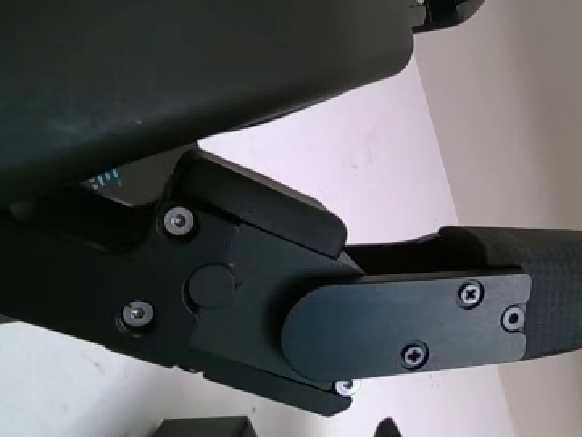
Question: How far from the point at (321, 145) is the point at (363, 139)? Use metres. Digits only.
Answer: 0.059

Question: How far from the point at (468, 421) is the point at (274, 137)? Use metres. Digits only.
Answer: 0.356

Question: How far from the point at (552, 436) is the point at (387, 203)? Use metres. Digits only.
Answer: 0.404

